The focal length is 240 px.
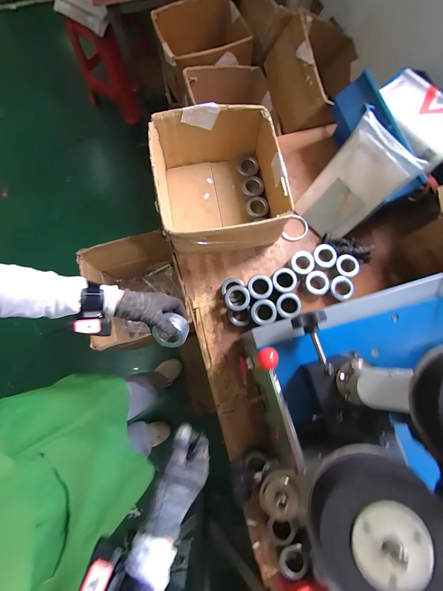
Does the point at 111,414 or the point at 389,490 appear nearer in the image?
the point at 389,490

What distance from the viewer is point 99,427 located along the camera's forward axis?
1.898 ft

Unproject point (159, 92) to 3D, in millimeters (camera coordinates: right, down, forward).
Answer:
(-344, -1123, 1314)

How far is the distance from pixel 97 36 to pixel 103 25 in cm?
8.5

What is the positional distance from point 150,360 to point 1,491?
104.4cm

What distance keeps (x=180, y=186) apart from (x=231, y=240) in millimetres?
280

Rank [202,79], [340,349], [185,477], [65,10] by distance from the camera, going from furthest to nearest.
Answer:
1. [65,10]
2. [202,79]
3. [340,349]
4. [185,477]

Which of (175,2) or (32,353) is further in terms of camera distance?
(32,353)

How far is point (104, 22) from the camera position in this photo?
1.064 meters

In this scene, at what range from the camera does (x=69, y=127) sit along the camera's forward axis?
5.334 ft

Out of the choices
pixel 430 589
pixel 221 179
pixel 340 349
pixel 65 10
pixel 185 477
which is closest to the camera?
pixel 430 589

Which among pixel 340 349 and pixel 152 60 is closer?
pixel 340 349

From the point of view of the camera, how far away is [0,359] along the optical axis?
41.63 inches

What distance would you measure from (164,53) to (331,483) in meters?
1.196

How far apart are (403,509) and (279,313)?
0.428m

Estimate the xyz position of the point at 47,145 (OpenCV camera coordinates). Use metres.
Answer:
(-1.182, -1.023, 1.616)

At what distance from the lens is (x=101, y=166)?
1.726 metres

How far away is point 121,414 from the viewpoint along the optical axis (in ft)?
2.355

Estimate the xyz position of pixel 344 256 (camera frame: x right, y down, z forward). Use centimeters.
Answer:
(36.6, -11.5, 70.4)

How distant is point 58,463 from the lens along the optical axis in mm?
384

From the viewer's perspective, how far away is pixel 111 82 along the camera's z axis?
4.488 feet

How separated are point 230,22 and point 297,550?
1.705 m

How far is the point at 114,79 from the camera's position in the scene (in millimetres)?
1349
